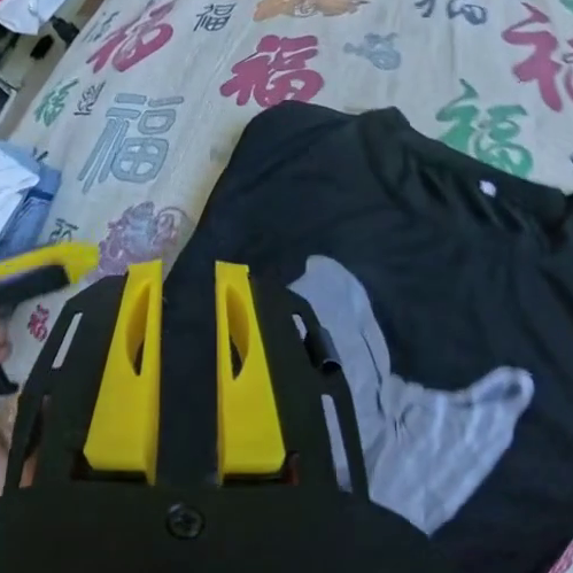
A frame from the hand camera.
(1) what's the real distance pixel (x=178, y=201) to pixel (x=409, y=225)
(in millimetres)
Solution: 196 mm
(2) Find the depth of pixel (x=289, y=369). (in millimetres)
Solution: 82 mm
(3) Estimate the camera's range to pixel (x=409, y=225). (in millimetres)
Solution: 225 mm
